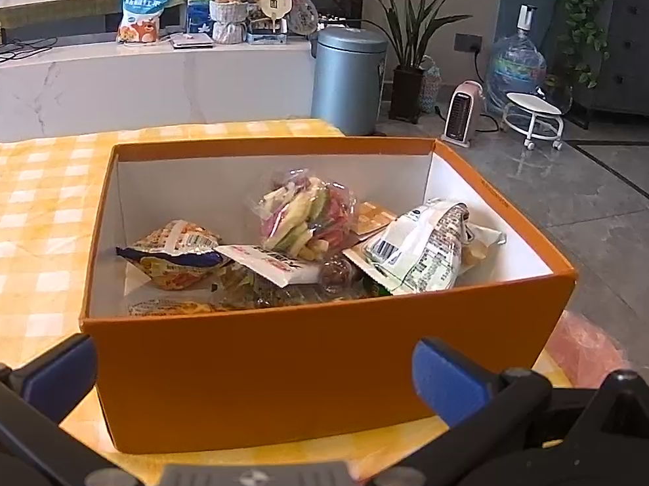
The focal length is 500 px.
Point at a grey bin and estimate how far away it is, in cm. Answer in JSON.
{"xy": [350, 58], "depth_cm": 156.0}
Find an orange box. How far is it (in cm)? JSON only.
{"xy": [226, 380], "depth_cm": 26.5}
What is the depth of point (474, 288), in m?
0.270
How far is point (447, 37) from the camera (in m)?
2.066
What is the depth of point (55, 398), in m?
0.103
